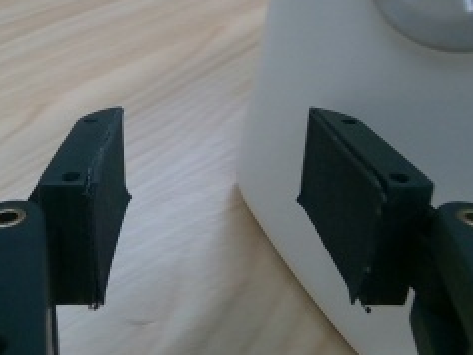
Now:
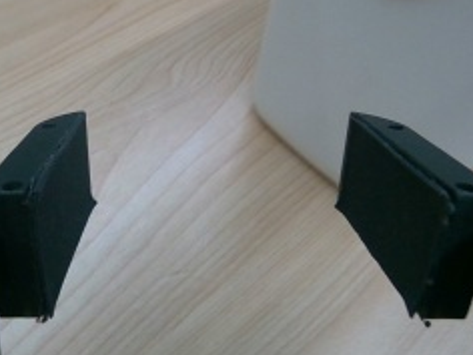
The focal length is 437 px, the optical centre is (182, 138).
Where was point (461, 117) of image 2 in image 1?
out of view
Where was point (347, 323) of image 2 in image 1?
out of view
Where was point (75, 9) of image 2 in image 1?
[176, 33]
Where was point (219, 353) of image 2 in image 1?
out of view
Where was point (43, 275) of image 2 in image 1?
on the gripper
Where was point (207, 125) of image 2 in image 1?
hidden
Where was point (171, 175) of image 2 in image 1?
hidden
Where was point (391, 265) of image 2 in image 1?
on the gripper
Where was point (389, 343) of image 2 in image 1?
out of view
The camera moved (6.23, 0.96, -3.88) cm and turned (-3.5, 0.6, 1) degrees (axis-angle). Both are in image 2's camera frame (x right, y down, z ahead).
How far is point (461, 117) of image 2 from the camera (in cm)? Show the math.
In image 1: out of view, so can't triangulate
Estimated depth ≈ 14.2 cm
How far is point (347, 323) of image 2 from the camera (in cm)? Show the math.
In image 1: out of view, so can't triangulate
Estimated depth ≈ 17.0 cm
